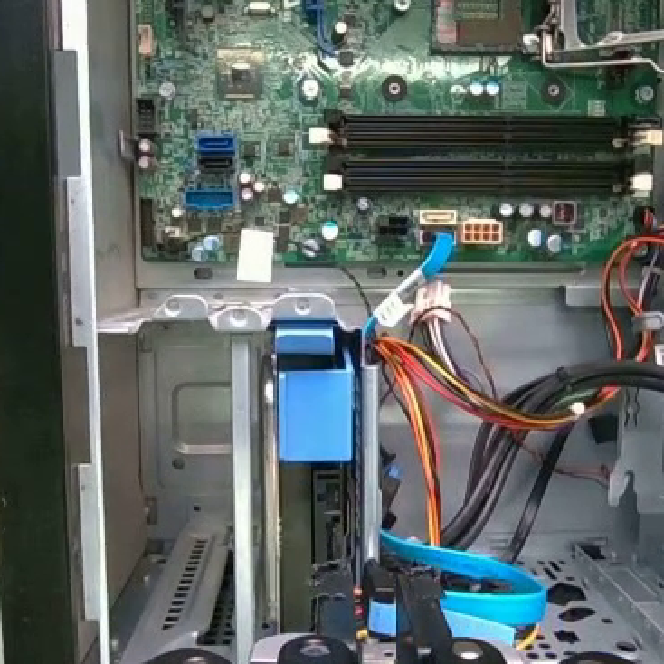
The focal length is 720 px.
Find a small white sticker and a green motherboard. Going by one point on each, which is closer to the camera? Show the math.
Small white sticker: pixel (257, 243), depth ~ 29.4 cm
Green motherboard: pixel (346, 98), depth ~ 33.7 cm
Depths: 29.4 < 33.7
Answer: small white sticker
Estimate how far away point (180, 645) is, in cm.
24.8
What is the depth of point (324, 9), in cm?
33.3
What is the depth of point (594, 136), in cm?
33.6
